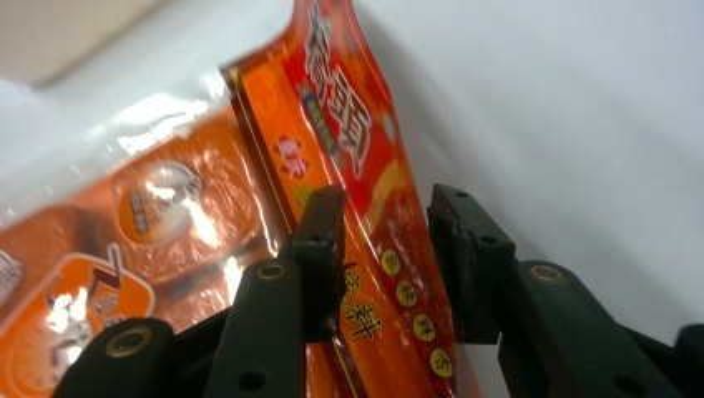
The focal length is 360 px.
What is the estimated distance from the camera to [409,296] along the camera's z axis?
0.323 feet

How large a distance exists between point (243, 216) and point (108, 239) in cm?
6.3

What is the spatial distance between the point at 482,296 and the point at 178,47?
205 millimetres

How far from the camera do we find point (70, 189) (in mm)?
184

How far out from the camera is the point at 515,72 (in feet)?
0.554

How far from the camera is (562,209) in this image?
150mm

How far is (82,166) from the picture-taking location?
19.0 cm

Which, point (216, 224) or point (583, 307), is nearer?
point (583, 307)

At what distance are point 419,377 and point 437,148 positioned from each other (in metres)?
0.101

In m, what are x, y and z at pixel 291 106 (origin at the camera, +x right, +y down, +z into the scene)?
(-0.020, -0.032, 0.123)

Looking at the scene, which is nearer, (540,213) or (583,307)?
(583,307)

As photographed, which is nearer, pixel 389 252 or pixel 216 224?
pixel 389 252

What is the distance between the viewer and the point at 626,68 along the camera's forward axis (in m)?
0.158

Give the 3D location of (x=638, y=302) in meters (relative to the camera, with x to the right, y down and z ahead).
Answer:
(0.111, 0.040, 0.138)

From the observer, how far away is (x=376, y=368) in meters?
0.109

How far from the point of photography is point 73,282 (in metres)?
0.151

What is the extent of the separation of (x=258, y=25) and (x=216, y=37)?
2.5 cm

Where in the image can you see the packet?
(357, 206)
